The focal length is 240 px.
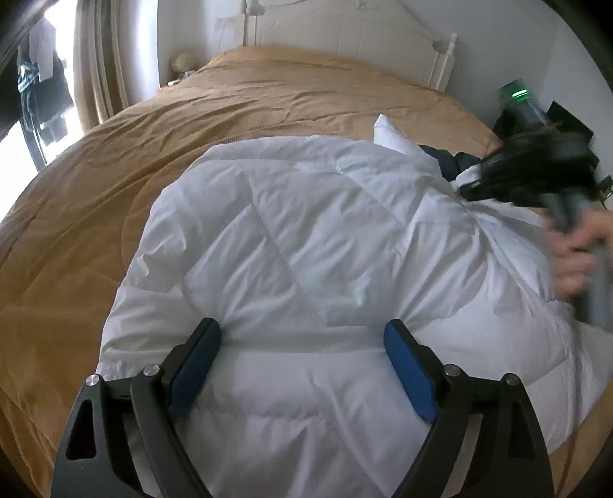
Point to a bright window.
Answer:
[64,32]

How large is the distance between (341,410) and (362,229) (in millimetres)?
97

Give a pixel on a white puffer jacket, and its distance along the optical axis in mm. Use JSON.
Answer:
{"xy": [306, 249], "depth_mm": 128}

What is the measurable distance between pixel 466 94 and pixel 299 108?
1641mm

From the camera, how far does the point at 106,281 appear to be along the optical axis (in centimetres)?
13.1

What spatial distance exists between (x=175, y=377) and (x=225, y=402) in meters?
0.026

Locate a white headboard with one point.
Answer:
(345, 34)

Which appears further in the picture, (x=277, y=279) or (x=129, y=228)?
(x=129, y=228)

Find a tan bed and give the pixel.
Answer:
[95, 184]

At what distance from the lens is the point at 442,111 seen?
2.245 feet

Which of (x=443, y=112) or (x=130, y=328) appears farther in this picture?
(x=443, y=112)

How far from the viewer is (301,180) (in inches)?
5.78

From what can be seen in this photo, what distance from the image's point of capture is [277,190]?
141 mm

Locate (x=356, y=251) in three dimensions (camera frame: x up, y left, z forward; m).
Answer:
(0.002, -0.029, 0.126)

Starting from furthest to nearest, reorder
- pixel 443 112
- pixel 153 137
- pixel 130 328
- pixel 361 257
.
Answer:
pixel 443 112 > pixel 153 137 > pixel 361 257 > pixel 130 328

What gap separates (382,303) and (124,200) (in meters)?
0.248

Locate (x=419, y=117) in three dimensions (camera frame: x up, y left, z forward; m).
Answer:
(0.385, -0.322, 0.517)

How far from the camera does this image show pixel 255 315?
0.109 meters

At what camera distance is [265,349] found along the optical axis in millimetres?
104

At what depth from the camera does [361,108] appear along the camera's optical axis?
18.05 inches

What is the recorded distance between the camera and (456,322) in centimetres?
10.9
